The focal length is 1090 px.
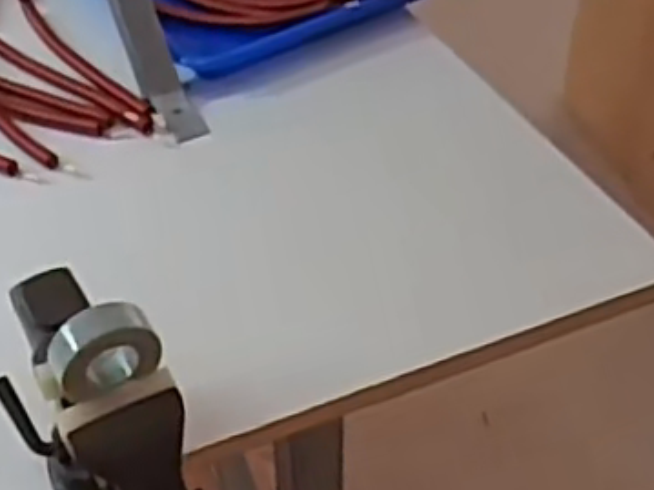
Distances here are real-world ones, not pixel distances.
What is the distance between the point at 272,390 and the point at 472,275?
0.489ft

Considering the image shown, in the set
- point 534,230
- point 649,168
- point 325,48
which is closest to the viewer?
point 534,230

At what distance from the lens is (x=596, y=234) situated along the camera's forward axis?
0.666 meters

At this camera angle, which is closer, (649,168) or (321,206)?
(321,206)

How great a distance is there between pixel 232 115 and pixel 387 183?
0.117m

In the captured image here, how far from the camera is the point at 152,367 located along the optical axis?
1.519 ft

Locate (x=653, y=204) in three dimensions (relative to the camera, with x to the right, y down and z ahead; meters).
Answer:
(0.499, -0.064, 1.765)

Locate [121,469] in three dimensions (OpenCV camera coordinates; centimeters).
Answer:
(-8.6, 9.4, 45.6)

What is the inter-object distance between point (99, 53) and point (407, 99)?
9.27 inches

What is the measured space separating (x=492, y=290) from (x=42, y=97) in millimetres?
334

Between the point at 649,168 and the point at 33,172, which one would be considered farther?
the point at 649,168

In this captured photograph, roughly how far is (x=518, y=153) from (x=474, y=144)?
0.093ft

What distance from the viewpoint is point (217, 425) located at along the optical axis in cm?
57.5

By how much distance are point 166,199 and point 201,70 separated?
0.403 feet

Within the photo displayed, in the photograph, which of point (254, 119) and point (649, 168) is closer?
point (254, 119)

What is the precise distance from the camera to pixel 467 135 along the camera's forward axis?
28.62 inches

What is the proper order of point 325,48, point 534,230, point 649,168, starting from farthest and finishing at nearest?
1. point 649,168
2. point 325,48
3. point 534,230

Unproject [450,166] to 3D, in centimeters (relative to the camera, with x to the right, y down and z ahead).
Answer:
(7.9, -5.1, 71.9)

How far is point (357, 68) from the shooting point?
770 mm

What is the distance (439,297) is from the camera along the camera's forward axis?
26.42 inches

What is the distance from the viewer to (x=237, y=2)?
0.837 meters

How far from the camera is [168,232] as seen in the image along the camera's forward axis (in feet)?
2.268

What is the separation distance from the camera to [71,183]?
697mm
